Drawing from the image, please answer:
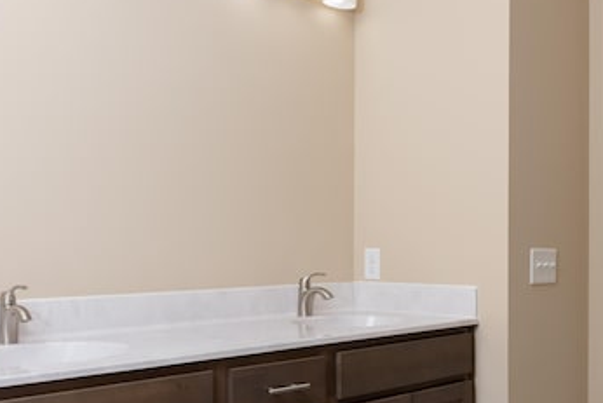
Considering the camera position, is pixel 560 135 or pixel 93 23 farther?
pixel 560 135

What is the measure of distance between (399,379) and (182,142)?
100cm

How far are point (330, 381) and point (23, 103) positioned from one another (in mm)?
1132

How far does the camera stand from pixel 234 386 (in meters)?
1.77

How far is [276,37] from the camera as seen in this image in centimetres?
267

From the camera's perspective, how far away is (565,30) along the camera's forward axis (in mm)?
2804

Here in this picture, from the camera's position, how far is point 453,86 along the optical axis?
2.63 meters

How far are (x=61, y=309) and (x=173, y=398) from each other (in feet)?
1.86

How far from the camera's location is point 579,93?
2876mm

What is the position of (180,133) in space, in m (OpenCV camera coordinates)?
(-0.39, -0.22, 2.36)

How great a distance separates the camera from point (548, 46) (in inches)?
106

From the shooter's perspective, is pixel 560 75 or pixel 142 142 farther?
pixel 560 75

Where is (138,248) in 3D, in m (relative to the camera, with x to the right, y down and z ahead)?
(-0.50, 0.14, 2.23)

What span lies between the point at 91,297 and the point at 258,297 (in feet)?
2.10

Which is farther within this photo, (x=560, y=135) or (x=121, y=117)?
(x=560, y=135)

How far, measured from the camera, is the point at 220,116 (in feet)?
8.13

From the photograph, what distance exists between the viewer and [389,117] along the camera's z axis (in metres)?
2.83

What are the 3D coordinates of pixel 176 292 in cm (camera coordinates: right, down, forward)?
(-39, 29, 231)

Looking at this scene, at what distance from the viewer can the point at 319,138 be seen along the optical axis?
2.79m

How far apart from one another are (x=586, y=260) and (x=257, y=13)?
5.03ft

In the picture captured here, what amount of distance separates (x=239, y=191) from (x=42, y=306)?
794mm
